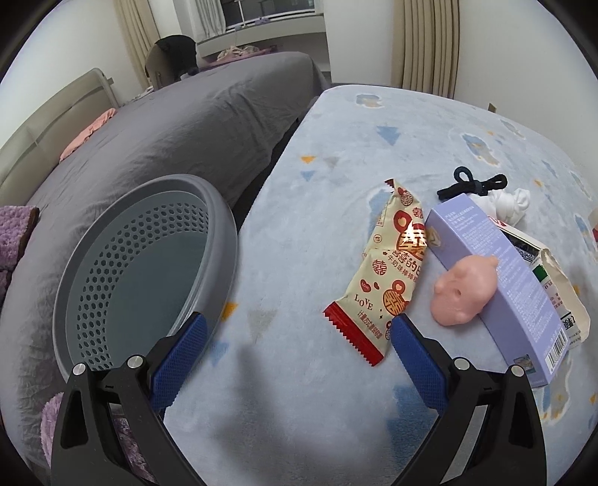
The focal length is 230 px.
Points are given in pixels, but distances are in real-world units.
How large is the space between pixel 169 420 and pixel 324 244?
17.1 centimetres

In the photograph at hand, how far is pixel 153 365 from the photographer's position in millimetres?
62

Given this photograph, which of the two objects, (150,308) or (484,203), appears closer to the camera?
(484,203)

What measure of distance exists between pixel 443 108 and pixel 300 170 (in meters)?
0.349

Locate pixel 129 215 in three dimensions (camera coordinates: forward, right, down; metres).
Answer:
(0.252, -0.236, -0.049)

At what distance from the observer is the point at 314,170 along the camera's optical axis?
0.222 metres

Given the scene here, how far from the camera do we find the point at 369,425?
0.094m

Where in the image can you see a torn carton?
[561, 295]

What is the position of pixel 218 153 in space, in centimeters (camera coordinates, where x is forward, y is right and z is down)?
(48.8, -19.2, -22.9)

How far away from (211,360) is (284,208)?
0.134 m

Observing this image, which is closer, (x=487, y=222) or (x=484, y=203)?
(x=487, y=222)

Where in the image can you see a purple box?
[497,284]

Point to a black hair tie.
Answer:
(471, 185)

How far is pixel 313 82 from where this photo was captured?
902mm

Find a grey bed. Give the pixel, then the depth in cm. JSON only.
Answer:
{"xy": [187, 123], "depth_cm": 39.8}

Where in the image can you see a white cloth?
[508, 204]

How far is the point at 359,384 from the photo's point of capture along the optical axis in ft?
0.361

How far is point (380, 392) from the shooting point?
105 millimetres

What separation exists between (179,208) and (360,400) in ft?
0.915

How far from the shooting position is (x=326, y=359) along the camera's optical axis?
121 mm

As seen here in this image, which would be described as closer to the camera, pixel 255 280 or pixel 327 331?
pixel 327 331

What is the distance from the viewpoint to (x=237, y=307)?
147 mm

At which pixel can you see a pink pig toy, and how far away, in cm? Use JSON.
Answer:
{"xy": [464, 292], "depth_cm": 9.8}
